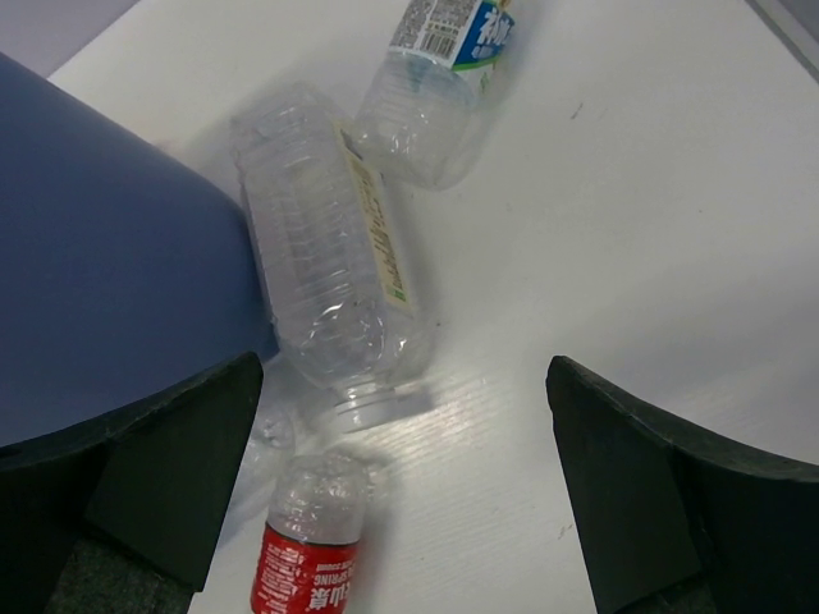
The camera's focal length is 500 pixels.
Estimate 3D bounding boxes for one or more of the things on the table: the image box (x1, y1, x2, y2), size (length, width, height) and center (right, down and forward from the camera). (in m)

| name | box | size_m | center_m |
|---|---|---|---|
| clear plastic bottle | [233, 84, 417, 431] | [0.224, 0.080, 0.071] | [-0.050, -0.031, 0.348] |

